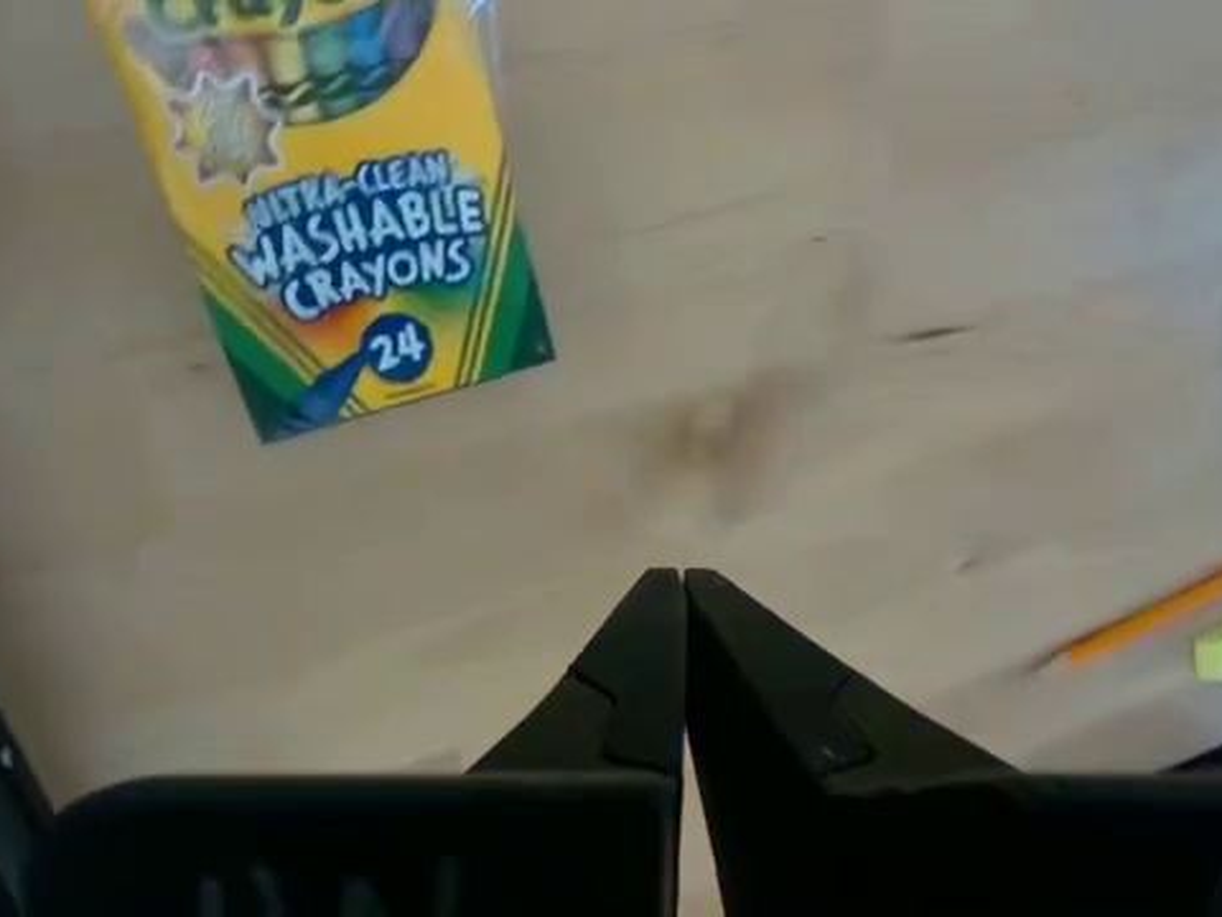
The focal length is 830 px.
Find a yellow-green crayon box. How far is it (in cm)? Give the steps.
Position in the image: (314, 100)
Edge pixels: (179, 221), (497, 130)
Apparent size = √((497 − 179)² + (221 − 130)²) = 331 px
True size ≈ 6.8 cm
Distance = focal length × true size / apparent size = 830 × 6.8 / 331 = 17.1 cm
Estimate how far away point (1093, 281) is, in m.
0.27
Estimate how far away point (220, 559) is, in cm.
21.8
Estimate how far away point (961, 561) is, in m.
0.29
